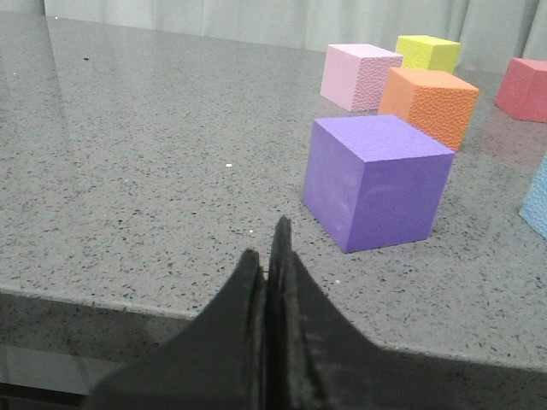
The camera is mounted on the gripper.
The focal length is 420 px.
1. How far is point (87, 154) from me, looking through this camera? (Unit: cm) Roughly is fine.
32 cm
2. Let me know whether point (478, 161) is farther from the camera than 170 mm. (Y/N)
Y
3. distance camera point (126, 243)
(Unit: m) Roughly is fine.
0.23 m
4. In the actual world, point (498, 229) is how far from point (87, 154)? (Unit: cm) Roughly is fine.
30 cm
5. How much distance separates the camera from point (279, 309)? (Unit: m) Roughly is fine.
0.10 m
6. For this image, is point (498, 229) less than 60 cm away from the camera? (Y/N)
Y
